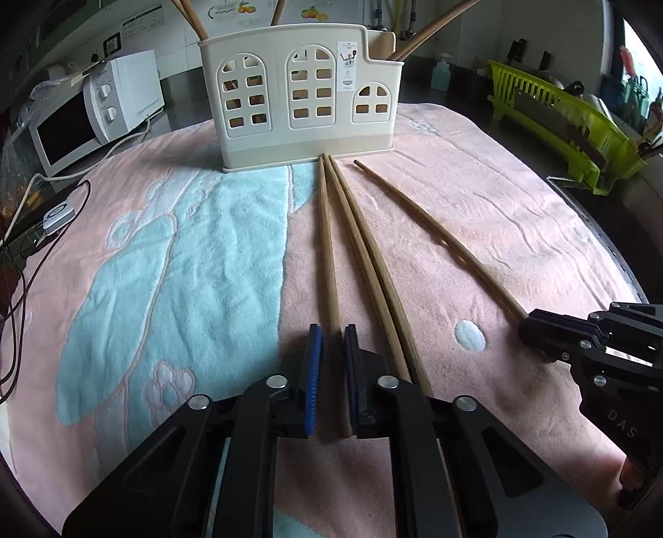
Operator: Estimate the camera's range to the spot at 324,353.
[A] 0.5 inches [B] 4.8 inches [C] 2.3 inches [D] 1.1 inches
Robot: [B]
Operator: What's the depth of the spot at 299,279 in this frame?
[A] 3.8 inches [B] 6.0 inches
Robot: [B]
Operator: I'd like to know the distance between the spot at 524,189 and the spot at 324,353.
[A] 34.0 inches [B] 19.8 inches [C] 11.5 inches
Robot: [C]
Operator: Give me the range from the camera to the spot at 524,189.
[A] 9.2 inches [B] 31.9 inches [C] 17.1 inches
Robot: [A]
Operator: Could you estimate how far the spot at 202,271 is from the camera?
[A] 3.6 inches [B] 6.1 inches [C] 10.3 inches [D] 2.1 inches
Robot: [B]
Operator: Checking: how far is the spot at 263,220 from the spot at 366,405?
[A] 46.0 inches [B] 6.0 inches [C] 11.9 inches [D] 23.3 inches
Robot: [B]
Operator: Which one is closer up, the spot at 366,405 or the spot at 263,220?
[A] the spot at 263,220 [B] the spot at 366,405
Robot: [B]
